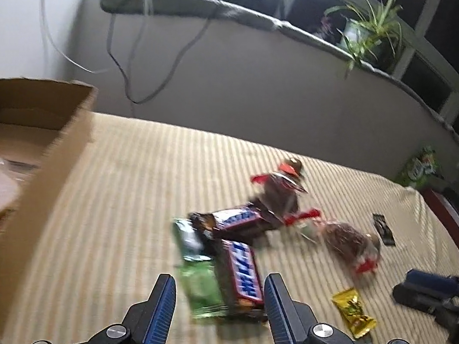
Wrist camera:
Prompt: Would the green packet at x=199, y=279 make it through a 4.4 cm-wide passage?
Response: yes

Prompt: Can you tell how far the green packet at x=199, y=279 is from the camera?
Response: Close to 19.2 cm.

